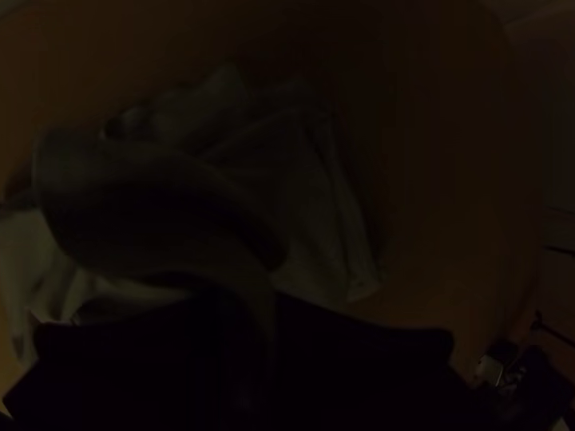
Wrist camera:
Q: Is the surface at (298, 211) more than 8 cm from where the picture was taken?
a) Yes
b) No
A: a
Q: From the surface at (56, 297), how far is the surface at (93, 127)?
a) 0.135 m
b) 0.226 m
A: a
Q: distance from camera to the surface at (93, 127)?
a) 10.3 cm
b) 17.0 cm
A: b
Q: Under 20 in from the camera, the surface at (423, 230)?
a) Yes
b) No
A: a
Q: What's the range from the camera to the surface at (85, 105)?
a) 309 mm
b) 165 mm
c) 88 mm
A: b
